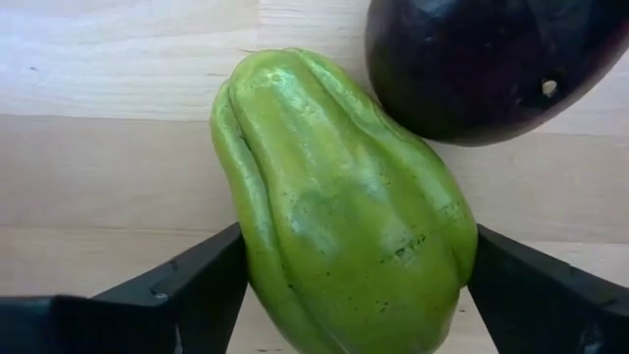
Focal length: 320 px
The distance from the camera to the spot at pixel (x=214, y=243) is 85 mm.
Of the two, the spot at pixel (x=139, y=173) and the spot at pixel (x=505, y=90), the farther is the spot at pixel (x=139, y=173).
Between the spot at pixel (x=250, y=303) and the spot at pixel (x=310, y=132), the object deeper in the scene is the spot at pixel (x=250, y=303).
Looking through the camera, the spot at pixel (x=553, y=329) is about 61 mm away.
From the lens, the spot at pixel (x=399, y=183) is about 84 mm away.
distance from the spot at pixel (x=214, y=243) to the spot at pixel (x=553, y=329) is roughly 78 mm
